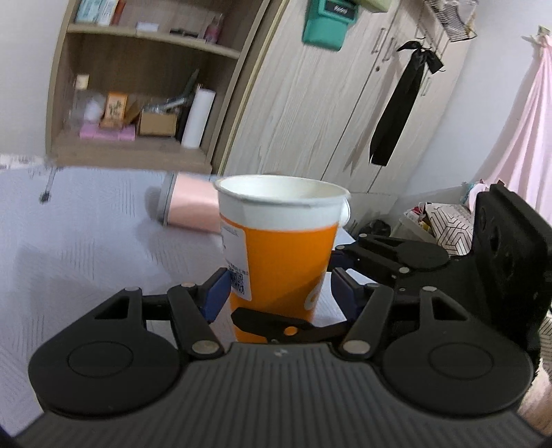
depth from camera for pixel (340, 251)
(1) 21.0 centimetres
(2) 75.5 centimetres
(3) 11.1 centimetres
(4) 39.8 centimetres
1
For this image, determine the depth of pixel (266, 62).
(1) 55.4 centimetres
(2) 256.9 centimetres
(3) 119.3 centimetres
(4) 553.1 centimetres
1
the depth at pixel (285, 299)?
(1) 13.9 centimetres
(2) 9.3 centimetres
1
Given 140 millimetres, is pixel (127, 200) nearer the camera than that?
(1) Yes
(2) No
2
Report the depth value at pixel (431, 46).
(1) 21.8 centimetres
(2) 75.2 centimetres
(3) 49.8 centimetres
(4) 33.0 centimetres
2
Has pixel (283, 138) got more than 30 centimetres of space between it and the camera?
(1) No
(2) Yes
2
